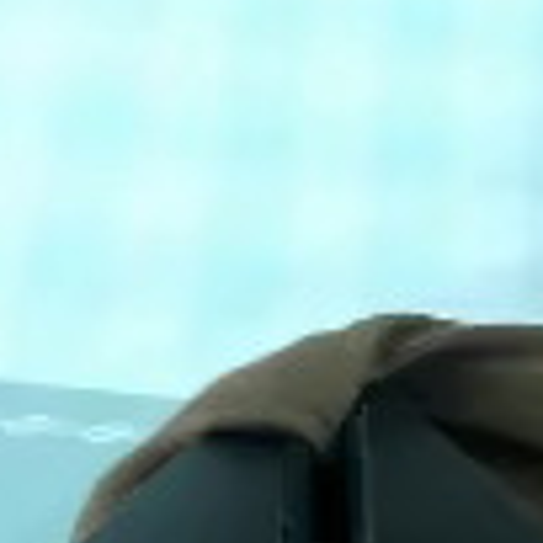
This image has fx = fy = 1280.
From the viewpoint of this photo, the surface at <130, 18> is 60.8 cm away.
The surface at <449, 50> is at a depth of 59.4 cm.
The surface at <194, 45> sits 60.1 cm from the camera.
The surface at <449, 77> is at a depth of 58.9 cm.
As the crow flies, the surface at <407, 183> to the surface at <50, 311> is 16.6 cm.
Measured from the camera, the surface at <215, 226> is 56.7 cm away.
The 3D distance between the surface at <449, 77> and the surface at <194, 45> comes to 12.1 cm.
